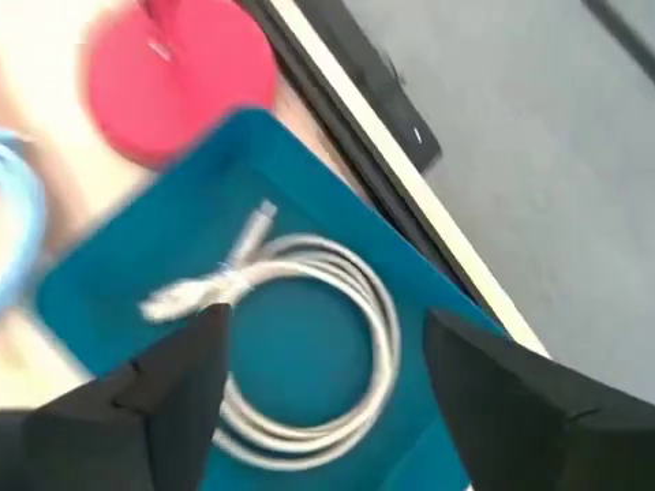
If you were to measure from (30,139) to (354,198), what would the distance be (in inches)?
10.04

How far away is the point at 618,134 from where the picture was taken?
1503 mm

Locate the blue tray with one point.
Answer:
(422, 341)

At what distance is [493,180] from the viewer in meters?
1.39

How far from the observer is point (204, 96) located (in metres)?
0.32

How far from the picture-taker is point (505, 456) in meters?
0.07

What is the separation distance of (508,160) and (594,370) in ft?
2.14

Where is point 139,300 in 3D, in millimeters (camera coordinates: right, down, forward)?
(-135, 40, 307)

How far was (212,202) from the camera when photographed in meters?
0.33

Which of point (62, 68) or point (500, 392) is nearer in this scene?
point (500, 392)

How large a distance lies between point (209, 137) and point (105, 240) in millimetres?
92

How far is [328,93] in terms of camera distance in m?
0.35

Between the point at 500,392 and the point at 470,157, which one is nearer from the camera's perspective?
the point at 500,392

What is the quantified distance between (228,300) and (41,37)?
27.5 cm

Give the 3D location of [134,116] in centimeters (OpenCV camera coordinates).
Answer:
(-14.2, -9.5, 31.3)

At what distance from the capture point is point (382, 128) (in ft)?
1.19

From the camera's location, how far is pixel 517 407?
0.231 feet

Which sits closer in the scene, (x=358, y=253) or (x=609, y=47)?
(x=358, y=253)
